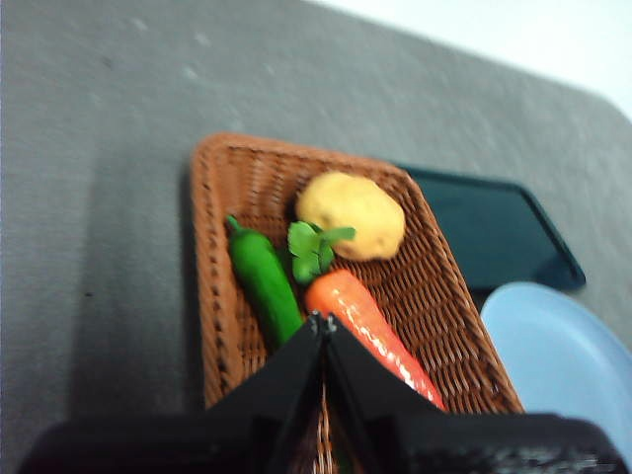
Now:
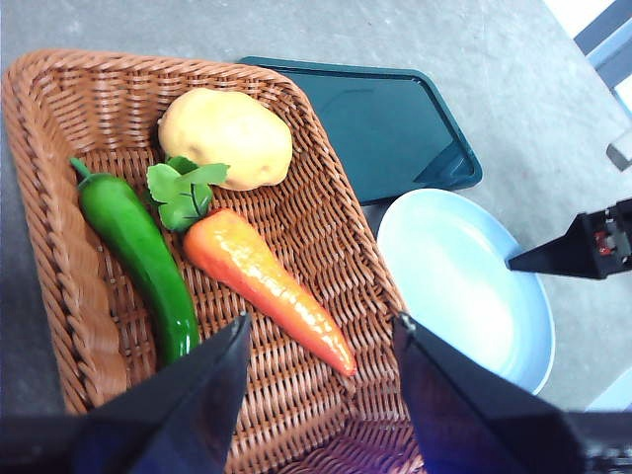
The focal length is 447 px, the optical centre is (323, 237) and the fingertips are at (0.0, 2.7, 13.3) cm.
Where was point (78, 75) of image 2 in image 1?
[243, 153]
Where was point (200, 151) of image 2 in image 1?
[329, 220]
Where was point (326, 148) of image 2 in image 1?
[435, 230]
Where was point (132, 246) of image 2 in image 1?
[267, 289]
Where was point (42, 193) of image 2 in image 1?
[212, 233]
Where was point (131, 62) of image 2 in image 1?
[283, 148]
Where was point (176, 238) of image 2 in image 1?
[296, 292]
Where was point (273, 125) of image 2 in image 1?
[390, 206]
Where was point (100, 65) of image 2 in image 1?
[260, 147]
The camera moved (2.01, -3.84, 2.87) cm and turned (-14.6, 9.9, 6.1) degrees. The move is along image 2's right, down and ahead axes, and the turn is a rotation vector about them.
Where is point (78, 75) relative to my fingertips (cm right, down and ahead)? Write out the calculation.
Match in image 1: (243, 153)
Lens distortion: small
With the camera's turn undone = (243, 153) rotated by (14.6, -9.9, -6.1) degrees = (132, 33)
Disparity in x = 132 − 78 = 54 px
Pixels from centre = 132 − 323 = -191 px
Depth = (focal length × move right − pixels from centre × move ahead) / disparity = (447 × 2.01 − (-191) × 2.87) / 54 = (898.47 − (-548.17)) / 54 = 1446.64 / 54 = 26.8 cm
Right of the camera ≈ -14.5 cm
Down from the camera ≈ -9.7 cm
Offset = (right, down, depth) − fingertips = (-14.5, -9.7, 26.8) − (0.0, 2.7, 13.3) = (-14.5, -12.4, 13.5) cm
Is that point where the fingertips would close? no
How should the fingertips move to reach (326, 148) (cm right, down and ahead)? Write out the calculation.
Match in image 1: (435, 230)
Lens distortion: small
With the camera's turn undone = (435, 230) rotated by (14.6, -9.9, -6.1) degrees = (351, 107)
Disparity in y = 107 − 148 = -41 px
Pixels from centre = 107 − 237 = -130 px
Depth = (focal length × move down − pixels from centre × move ahead) / disparity = (447 × (-3.84) − (-130) × 2.87) / (-41) = (-1716.48 − (-373.1)) / (-41) = -1343.38 / (-41) = 32.8 cm
Right of the camera = (x − centre x) × depth / focal length = (326 − 323) × 32.8 / 447 = 0.2 cm
Down from the camera = (y − centre y) × depth / focal length = (148 − 237) × 32.8 / 447 = -6.5 cm
Offset = (right, down, depth) − fingertips = (0.2, -6.5, 32.8) − (0.0, 2.7, 13.3) = (0.2, -9.2, 19.5) cm
Is that point where the fingertips would close? no
